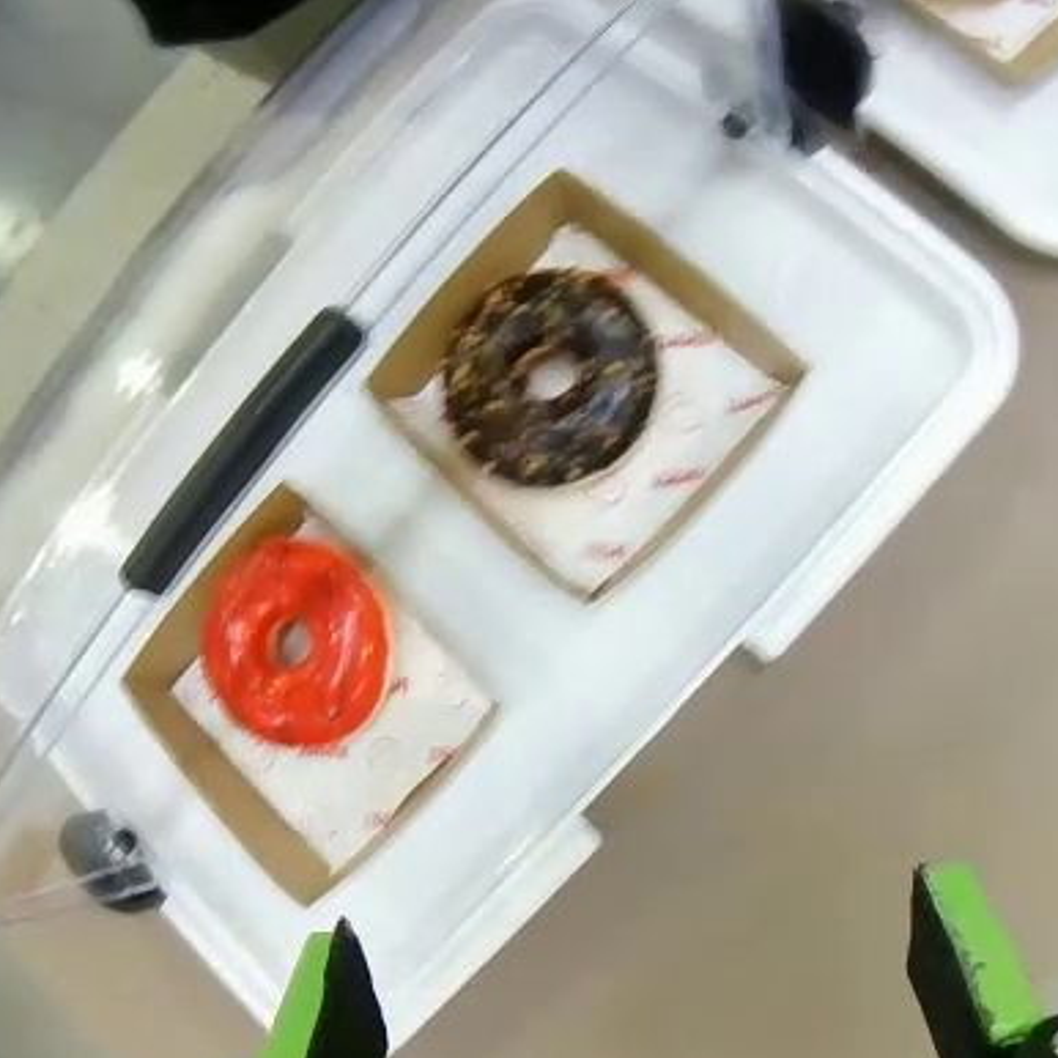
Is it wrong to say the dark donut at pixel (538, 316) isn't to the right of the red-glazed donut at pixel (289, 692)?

yes

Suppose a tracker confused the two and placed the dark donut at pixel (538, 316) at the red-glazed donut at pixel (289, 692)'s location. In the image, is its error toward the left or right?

left

